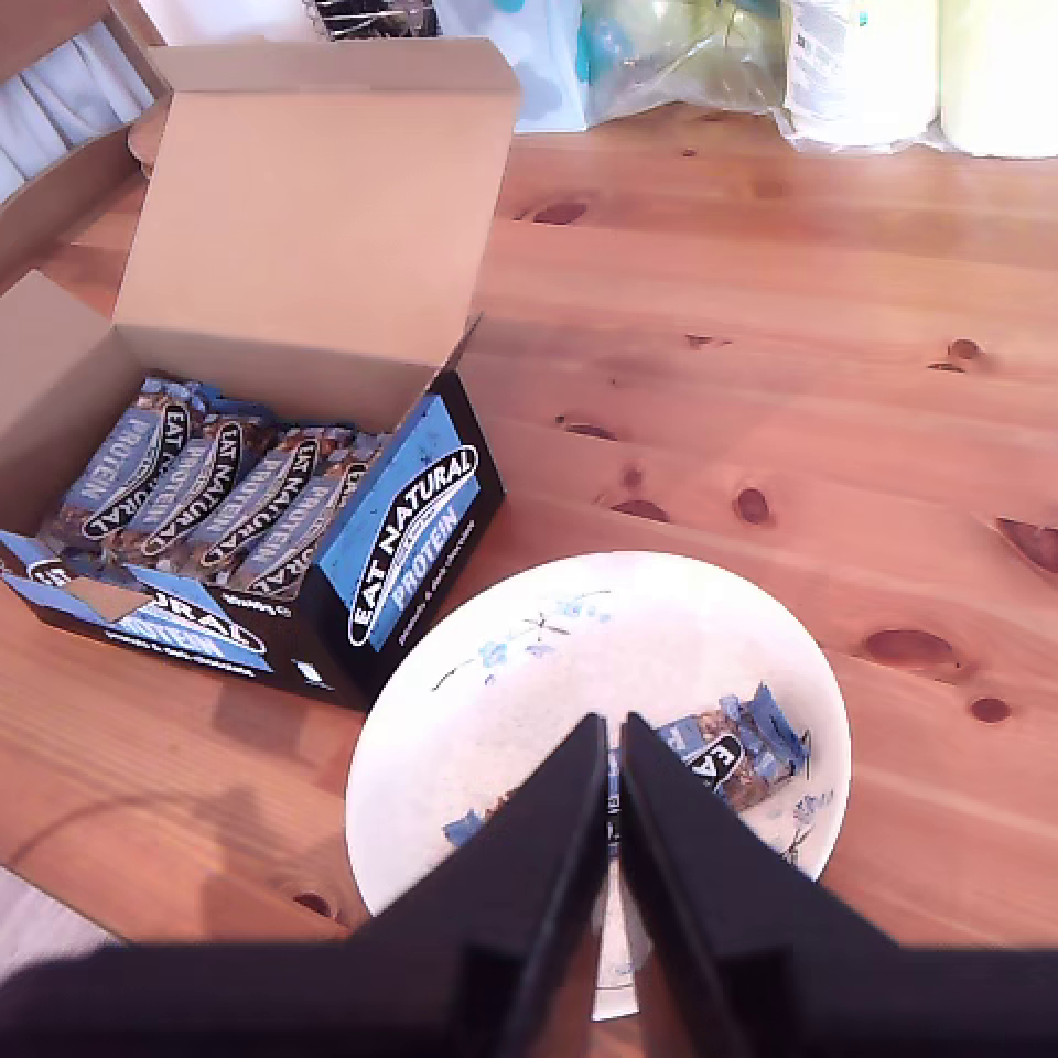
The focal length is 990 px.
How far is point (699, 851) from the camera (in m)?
0.09
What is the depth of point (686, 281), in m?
0.63
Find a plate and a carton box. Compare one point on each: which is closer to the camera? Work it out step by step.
Plate: pixel (618, 633), depth ≈ 44.3 cm
Carton box: pixel (314, 230), depth ≈ 51.5 cm
Compare the depths: 44.3 < 51.5
Closer: plate
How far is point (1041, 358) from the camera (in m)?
0.52
